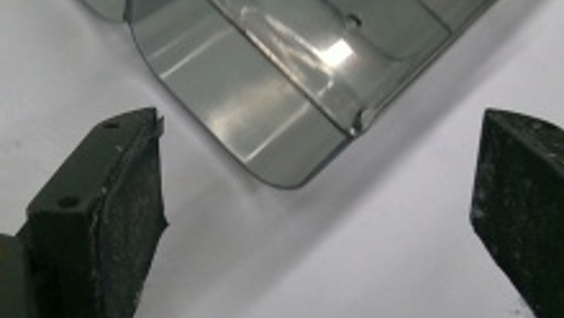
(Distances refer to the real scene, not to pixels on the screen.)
- pixel [398, 55]–pixel [437, 175] distance: 4.0 centimeters.
- pixel [498, 155] depth value: 9.5 centimeters.
- camera depth of pixel [398, 55]: 17.5 centimeters.
